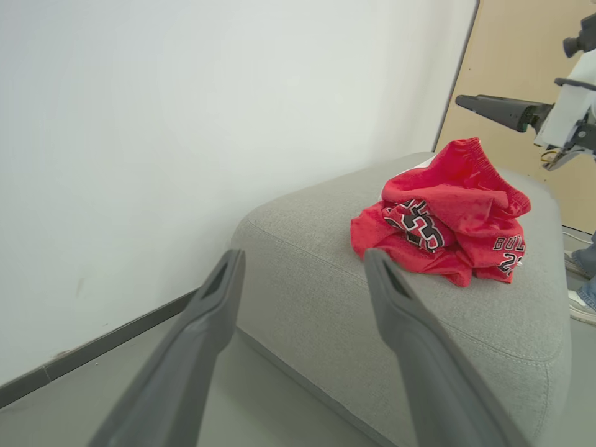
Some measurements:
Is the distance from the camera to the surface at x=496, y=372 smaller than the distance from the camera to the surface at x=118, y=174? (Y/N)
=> Y
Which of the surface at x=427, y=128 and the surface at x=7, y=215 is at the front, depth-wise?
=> The surface at x=7, y=215
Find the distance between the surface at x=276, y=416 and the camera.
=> 23.0 inches
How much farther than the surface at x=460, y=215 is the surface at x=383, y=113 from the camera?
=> 34.2 inches
